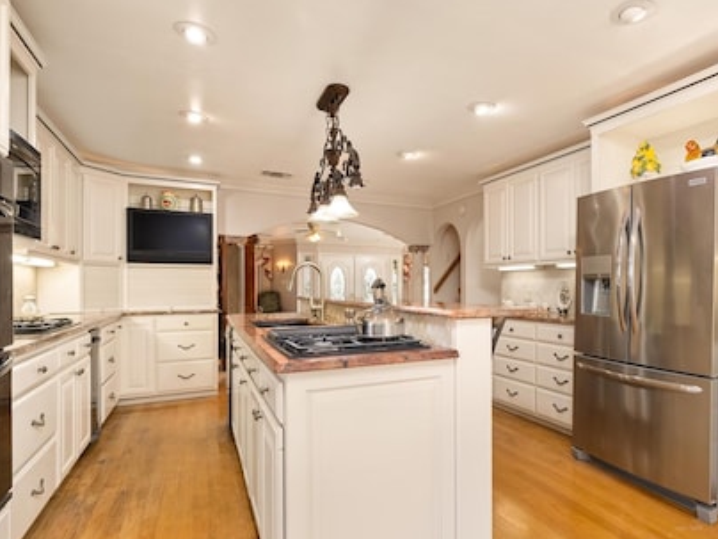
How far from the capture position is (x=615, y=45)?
85.0 inches

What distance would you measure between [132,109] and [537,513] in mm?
3646

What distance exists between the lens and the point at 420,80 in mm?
2769

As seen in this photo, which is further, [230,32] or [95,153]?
[95,153]

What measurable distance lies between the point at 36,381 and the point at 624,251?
3.13 meters

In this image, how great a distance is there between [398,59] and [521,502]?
251 cm

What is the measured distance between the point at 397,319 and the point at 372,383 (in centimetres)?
71

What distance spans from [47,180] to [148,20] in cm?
197

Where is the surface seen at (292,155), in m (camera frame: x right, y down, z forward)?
(-0.57, -1.05, 4.45)

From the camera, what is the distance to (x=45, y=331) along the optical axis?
9.46 feet

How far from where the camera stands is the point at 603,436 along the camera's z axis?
256 centimetres

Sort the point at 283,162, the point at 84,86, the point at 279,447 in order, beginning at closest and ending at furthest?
the point at 279,447 < the point at 84,86 < the point at 283,162

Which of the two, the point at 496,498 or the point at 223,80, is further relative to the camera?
the point at 223,80

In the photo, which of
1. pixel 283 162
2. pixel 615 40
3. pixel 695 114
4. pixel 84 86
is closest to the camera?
pixel 615 40

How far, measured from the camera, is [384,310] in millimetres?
2237

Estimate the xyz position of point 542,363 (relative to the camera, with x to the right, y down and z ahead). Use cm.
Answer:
(155, 79, 357)

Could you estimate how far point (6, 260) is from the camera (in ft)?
6.50

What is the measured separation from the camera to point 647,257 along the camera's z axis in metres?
2.32

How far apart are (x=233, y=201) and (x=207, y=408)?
2355 millimetres

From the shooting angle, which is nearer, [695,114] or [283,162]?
[695,114]

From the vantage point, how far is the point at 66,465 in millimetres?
2900

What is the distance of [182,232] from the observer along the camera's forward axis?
17.3 feet

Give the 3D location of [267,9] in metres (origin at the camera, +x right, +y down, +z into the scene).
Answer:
(-0.38, -1.15, 2.15)
